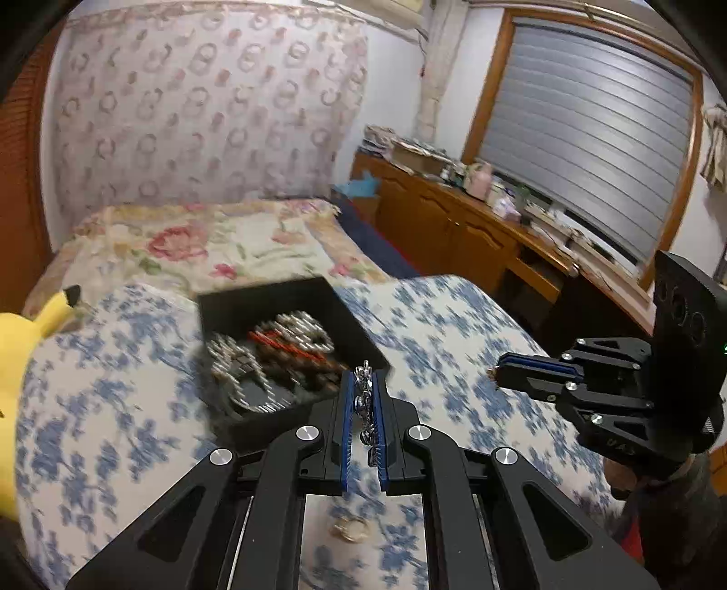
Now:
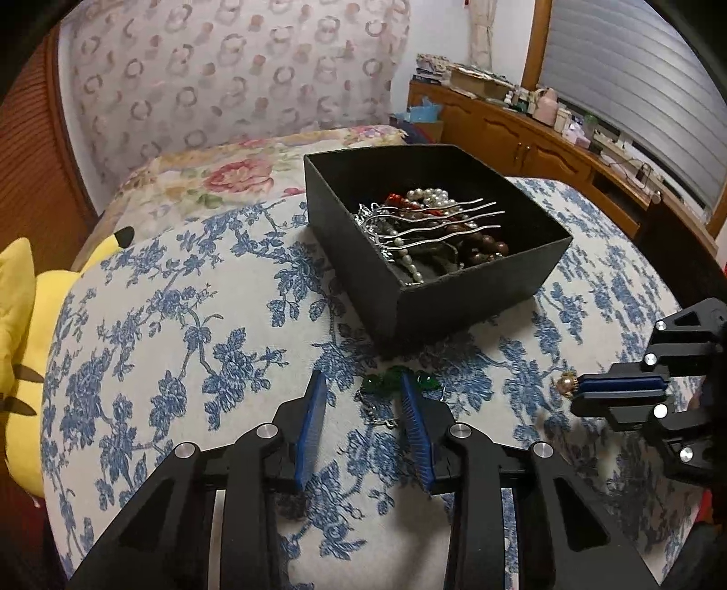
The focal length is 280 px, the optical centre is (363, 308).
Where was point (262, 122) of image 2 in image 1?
[211, 183]
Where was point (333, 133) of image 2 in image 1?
[270, 206]
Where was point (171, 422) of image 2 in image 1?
[109, 474]
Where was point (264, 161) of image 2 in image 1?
[203, 230]
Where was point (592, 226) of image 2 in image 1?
[475, 322]
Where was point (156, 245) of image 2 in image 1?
[98, 337]
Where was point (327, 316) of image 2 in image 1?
[207, 419]
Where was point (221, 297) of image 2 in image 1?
[140, 393]
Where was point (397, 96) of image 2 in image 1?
[341, 166]
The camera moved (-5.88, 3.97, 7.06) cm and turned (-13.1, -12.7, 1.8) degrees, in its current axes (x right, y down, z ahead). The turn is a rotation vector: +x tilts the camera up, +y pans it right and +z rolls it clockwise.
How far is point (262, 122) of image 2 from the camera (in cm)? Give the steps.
Match in image 1: (211, 183)
Lens distortion: too large to triangulate
Estimated depth ≈ 149.6 cm
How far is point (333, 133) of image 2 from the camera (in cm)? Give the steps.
Match in image 1: (270, 206)
Lens distortion: too large to triangulate
Estimated depth ≈ 110.9 cm
